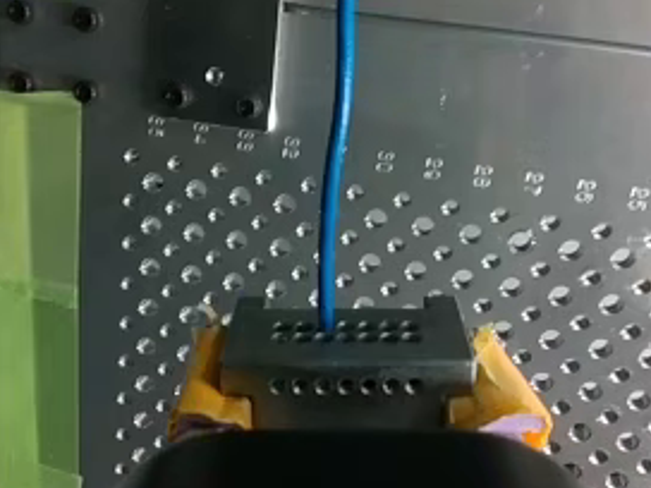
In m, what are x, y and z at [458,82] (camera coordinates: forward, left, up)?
(0.283, -0.052, 0.063)

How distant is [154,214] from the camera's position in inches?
12.71

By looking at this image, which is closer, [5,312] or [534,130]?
[534,130]

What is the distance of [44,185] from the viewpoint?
33.0 centimetres

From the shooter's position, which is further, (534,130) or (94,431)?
(94,431)

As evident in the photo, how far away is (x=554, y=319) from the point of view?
0.301m

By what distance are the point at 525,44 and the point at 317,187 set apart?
0.329ft

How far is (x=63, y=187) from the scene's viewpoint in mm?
328

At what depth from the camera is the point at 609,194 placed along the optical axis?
0.284 m

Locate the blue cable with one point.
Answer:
(341, 125)

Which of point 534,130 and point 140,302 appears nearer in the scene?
point 534,130

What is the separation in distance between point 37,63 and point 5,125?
33mm

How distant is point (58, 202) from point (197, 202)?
0.066 m

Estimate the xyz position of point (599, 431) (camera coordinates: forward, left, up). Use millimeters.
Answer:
(311, -119, -81)

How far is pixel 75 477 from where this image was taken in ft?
1.221

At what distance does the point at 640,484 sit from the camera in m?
0.314

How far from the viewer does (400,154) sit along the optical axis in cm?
29.5

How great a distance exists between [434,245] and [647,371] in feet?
0.338
